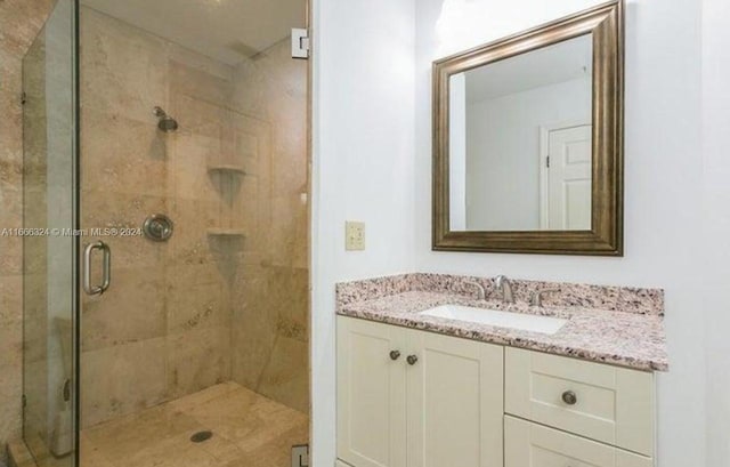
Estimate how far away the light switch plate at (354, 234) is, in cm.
150.3
